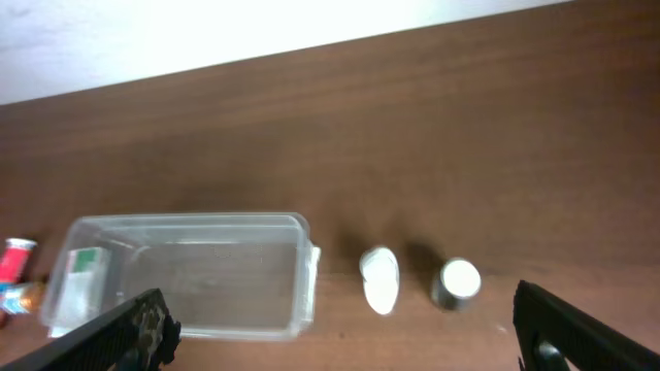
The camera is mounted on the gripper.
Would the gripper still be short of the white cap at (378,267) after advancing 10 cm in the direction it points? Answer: yes
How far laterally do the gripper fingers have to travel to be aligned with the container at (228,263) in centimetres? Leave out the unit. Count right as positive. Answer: -14.1
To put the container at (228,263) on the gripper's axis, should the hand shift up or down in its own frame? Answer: down
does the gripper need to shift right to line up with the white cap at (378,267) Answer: yes
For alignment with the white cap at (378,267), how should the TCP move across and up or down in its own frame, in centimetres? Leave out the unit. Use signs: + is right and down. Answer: (4.6, 12.5)
